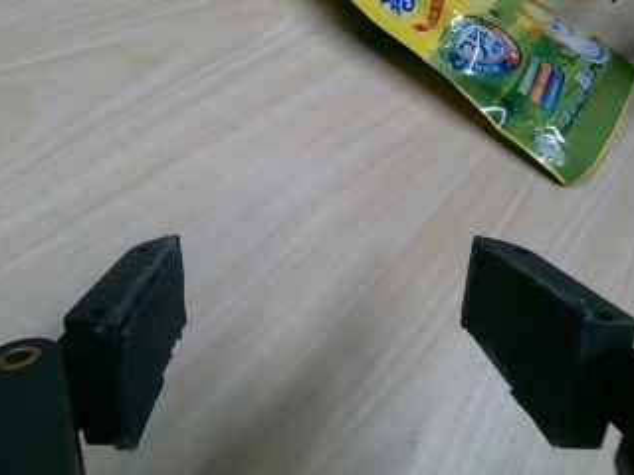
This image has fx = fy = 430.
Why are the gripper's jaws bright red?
They aren't; they're black.
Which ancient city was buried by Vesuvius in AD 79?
Pompeii
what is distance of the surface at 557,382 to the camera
7.5 cm
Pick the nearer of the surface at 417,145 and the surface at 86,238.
the surface at 86,238
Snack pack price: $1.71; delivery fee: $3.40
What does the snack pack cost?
The snack pack costs $1.71.
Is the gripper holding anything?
No, it's empty.
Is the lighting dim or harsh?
Dim
